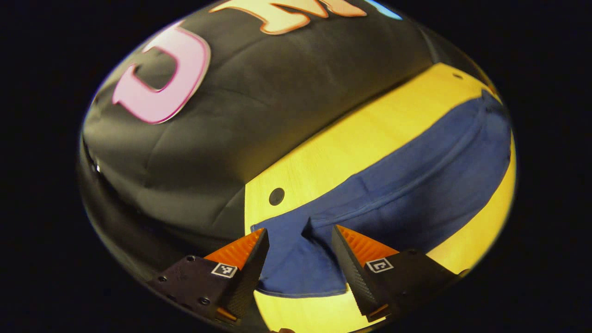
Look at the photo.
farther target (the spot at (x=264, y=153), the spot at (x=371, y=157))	the spot at (x=264, y=153)
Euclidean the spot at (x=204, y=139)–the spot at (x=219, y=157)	0.070 metres
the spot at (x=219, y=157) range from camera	0.354 metres
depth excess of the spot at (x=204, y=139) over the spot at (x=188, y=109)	0.072 metres
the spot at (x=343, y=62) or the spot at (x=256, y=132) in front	the spot at (x=343, y=62)
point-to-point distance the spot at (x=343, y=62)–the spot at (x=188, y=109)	0.343 metres
